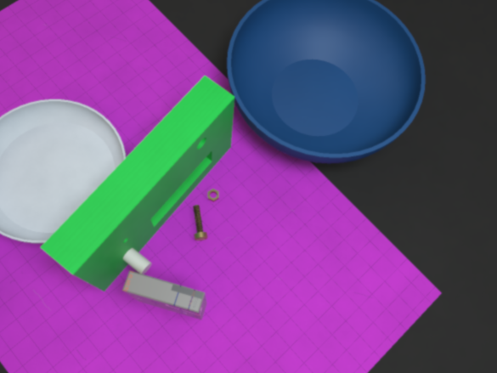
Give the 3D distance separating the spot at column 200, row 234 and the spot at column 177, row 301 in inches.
3.5
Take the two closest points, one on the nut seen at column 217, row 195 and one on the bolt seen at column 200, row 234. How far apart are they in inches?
0.4
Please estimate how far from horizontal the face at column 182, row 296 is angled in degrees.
0
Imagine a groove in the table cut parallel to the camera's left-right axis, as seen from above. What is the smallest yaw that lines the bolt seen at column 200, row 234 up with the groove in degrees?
80
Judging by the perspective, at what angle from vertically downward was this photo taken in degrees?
20
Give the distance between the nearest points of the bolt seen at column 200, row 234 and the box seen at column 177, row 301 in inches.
1.9
